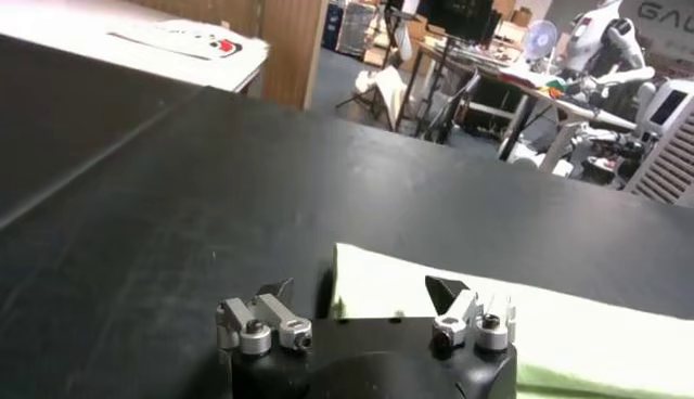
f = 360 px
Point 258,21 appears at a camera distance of 1275 millimetres.
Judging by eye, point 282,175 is 389 millimetres from the camera.
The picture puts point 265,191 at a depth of 352 millimetres.
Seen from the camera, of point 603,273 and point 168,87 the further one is point 168,87.
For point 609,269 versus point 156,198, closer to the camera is point 156,198.
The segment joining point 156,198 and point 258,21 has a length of 1181 millimetres.
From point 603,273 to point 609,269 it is 19 millimetres.
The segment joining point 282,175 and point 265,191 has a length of 43 millimetres.
